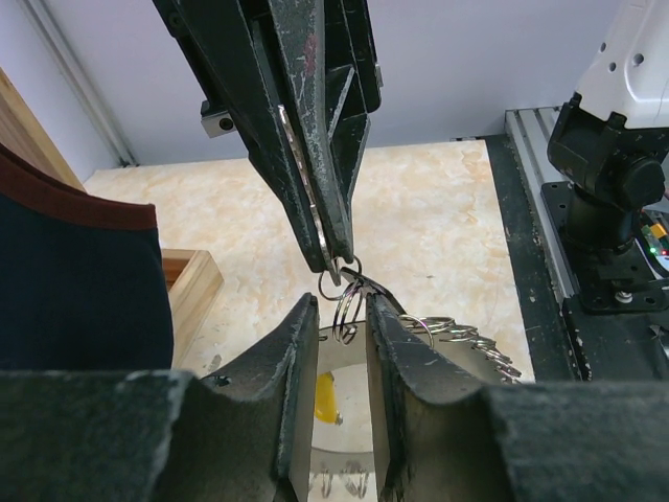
Let me know the depth of pixel (653, 118). No need to be exact. about 30 centimeters
Let me know the depth of pixel (314, 119). No need to be exact. about 12 centimeters
Let me know the depth of pixel (602, 165). No need to be exact. about 33 centimeters
